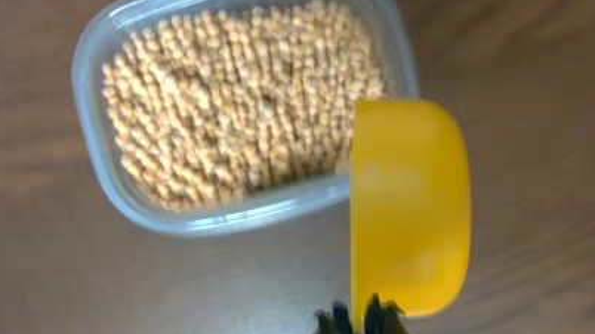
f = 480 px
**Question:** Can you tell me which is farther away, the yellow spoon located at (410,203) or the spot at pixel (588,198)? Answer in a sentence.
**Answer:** Between the spot at pixel (588,198) and the yellow spoon located at (410,203), the one that lies farther from the camera is the spot at pixel (588,198).

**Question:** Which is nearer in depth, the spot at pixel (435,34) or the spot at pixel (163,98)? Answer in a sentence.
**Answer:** Comparing the spot at pixel (435,34) and the spot at pixel (163,98), the smaller distance from the camera belongs to the spot at pixel (163,98).

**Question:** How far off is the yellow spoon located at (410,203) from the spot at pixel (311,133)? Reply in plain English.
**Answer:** Straight-line distance, the spot at pixel (311,133) to the yellow spoon located at (410,203): 152 mm.

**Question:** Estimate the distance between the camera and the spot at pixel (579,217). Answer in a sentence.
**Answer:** The spot at pixel (579,217) appears at a camera distance of 282 mm.

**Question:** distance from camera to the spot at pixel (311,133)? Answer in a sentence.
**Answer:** The depth of the spot at pixel (311,133) is 253 mm.

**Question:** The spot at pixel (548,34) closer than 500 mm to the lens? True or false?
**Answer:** True.

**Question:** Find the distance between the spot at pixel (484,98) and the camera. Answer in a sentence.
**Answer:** The camera depth at the spot at pixel (484,98) is 289 mm.

